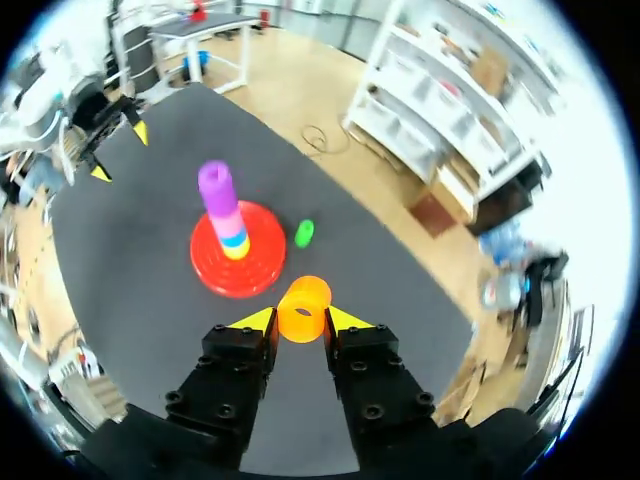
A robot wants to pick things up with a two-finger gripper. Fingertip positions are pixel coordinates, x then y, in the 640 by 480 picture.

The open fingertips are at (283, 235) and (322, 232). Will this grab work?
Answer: Yes

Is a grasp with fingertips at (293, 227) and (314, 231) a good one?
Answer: Yes

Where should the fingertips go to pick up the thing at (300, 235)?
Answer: [[290, 232], [315, 237]]

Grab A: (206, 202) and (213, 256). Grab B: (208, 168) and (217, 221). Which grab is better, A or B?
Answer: B

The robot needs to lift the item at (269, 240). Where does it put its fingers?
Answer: [[188, 200], [236, 169]]

